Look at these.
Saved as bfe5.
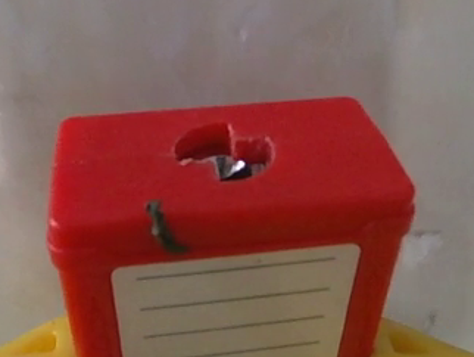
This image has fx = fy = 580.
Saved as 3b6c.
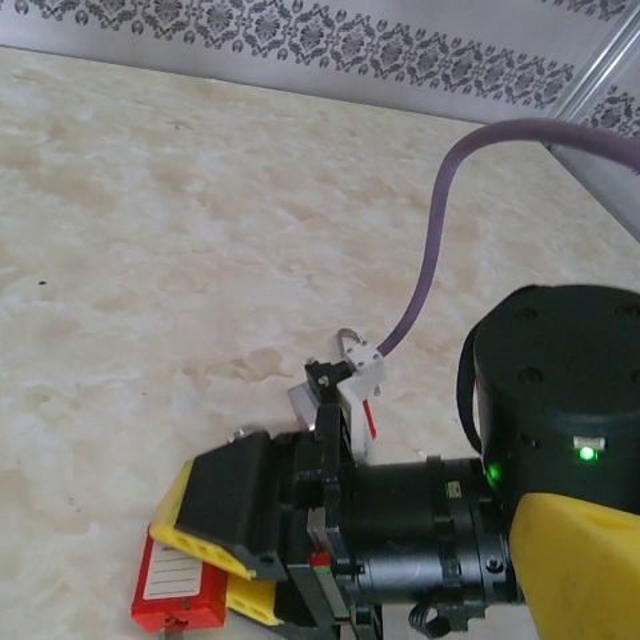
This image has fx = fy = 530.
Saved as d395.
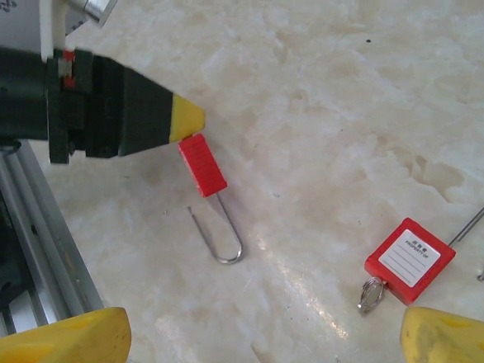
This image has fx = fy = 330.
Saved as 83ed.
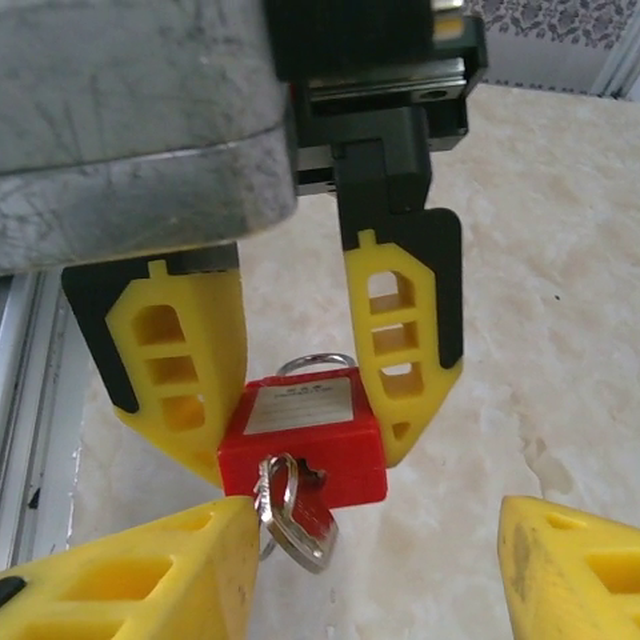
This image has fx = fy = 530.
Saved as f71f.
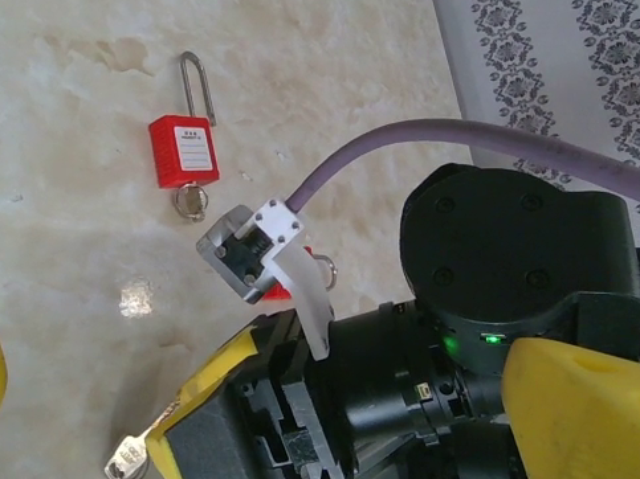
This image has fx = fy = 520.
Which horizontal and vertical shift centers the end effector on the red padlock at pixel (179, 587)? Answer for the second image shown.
31 mm left; 132 mm down

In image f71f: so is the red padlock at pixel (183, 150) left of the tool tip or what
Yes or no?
yes

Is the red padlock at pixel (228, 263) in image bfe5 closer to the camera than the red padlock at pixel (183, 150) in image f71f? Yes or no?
yes

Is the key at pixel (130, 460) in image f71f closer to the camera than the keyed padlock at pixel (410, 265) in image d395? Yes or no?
no

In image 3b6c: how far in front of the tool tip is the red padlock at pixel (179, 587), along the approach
85 mm

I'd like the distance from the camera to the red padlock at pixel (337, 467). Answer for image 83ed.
123 mm

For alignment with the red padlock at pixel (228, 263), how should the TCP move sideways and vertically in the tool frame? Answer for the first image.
2 mm right; 34 mm up

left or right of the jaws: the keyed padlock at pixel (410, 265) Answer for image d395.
right

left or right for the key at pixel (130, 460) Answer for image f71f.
left

